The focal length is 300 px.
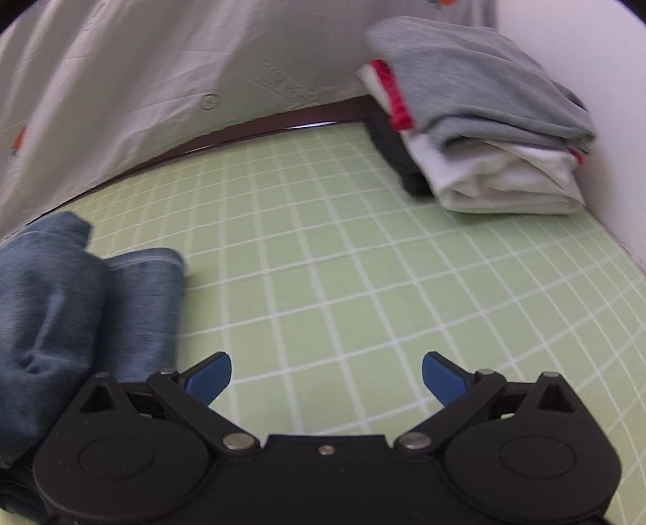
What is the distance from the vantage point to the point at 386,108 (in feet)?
1.219

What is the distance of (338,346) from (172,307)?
0.130 meters

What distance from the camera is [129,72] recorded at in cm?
30.2

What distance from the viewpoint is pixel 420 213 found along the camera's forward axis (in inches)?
11.46

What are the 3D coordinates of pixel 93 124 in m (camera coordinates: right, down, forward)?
(-0.396, -0.260, 0.334)

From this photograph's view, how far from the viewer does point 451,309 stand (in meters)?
0.211

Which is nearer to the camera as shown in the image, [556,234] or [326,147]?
[556,234]

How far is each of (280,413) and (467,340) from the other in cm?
13.5

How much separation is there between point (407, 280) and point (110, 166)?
0.515 metres

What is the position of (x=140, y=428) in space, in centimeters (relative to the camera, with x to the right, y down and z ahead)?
(-4.2, 3.4, 5.1)

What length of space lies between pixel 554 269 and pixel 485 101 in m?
0.171

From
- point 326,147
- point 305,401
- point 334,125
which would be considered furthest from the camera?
point 334,125

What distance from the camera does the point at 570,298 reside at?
8.10 inches

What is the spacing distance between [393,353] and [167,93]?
467mm

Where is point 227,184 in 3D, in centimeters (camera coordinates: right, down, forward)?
(-13.0, -12.2, 35.9)

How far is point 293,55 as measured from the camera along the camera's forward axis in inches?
14.03

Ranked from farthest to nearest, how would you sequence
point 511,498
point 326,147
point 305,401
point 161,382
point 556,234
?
point 326,147 → point 556,234 → point 305,401 → point 161,382 → point 511,498

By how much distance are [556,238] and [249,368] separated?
33.3 cm

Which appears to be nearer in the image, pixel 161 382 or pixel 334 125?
pixel 161 382

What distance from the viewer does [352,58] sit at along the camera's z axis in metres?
0.390

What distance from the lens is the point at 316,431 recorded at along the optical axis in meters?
0.160

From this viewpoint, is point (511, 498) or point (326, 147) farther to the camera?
point (326, 147)

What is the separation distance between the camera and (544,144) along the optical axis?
0.679 feet
